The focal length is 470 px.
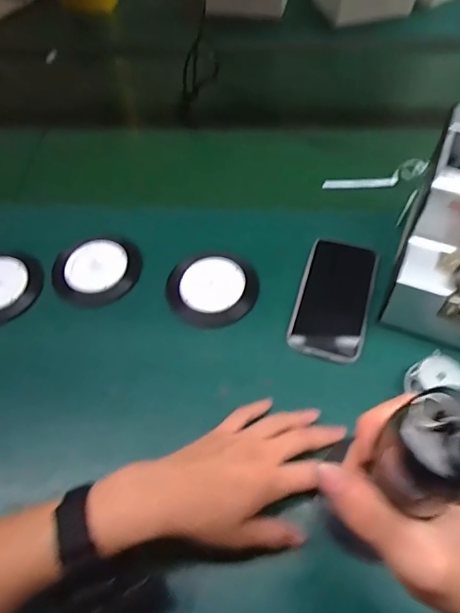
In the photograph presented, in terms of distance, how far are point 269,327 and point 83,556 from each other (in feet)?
0.88

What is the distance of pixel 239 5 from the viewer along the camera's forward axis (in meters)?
0.83

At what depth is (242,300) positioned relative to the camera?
1.692ft

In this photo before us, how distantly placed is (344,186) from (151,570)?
0.50 m

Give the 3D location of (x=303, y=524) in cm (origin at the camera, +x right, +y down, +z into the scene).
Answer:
(6.7, 19.6, 42.4)

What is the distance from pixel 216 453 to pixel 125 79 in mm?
1033

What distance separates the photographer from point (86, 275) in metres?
0.53

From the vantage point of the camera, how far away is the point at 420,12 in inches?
33.83

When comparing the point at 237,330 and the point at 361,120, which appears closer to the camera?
the point at 237,330

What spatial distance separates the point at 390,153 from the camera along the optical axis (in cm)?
74.9

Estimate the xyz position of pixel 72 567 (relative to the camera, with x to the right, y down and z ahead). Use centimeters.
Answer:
(-10.4, 17.2, 31.0)

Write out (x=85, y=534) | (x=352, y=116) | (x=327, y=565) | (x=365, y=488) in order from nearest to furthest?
(x=365, y=488)
(x=85, y=534)
(x=327, y=565)
(x=352, y=116)

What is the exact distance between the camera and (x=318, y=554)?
42.8 cm

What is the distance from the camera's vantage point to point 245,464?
374 millimetres

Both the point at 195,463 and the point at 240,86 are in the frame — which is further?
the point at 240,86

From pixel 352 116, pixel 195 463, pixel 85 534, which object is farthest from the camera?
pixel 352 116

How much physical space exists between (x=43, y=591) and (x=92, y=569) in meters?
0.05

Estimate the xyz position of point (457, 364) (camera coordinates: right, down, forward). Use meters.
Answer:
(0.214, 0.054, 0.442)

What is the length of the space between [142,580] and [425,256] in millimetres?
355

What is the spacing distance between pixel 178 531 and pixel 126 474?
0.181 feet

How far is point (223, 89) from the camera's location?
756 mm

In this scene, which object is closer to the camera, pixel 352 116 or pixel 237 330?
pixel 237 330

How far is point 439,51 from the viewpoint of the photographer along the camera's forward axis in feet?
2.94
